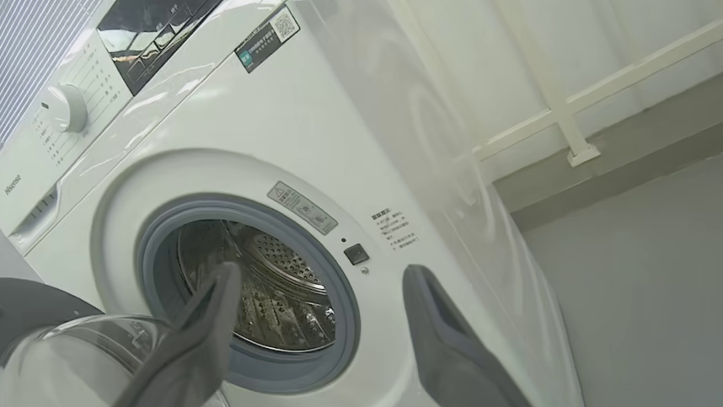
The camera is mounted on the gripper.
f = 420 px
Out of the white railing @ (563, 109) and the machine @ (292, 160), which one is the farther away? When the white railing @ (563, 109) and the machine @ (292, 160) are compared by camera distance, the farther is the white railing.
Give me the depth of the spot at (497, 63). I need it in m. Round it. Looking through the camera, the spot at (497, 63) is about 1.29 metres away.
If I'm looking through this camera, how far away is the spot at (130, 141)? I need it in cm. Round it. Along the camera's viewing axis, the spot at (130, 141) is 47 centimetres out.
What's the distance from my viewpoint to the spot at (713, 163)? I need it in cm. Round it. In camera coordinates, the spot at (713, 163) has a depth of 105 centimetres.
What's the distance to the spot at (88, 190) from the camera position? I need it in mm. Relative to the camera, the spot at (88, 190) sits at a depth of 514 millimetres.
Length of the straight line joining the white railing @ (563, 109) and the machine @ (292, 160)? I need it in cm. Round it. The distance of the white railing @ (563, 109) from the machine @ (292, 160) is about 104 centimetres.
